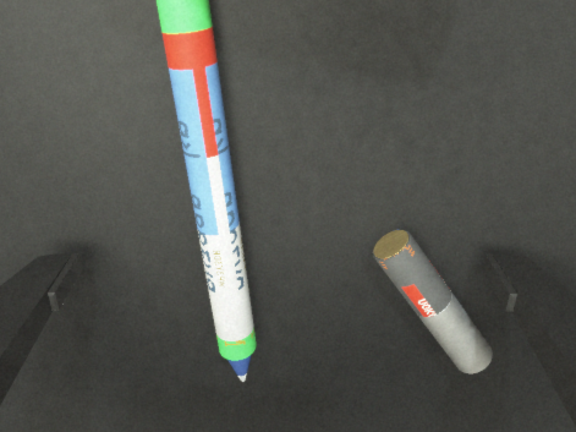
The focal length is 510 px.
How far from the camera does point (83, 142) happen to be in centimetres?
12.0

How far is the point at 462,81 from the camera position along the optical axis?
11.0cm

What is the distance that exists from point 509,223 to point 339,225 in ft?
0.14

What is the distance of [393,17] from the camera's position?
0.10 meters

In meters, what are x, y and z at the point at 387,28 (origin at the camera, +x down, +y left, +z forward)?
(-0.039, -0.021, 0.105)

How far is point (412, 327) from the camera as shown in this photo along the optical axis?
5.72 inches

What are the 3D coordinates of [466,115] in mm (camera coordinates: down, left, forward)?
(-23, -40, 114)

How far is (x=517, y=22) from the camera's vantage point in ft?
0.34

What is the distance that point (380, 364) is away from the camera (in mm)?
152

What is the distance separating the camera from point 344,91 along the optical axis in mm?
112

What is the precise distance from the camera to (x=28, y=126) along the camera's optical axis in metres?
0.12
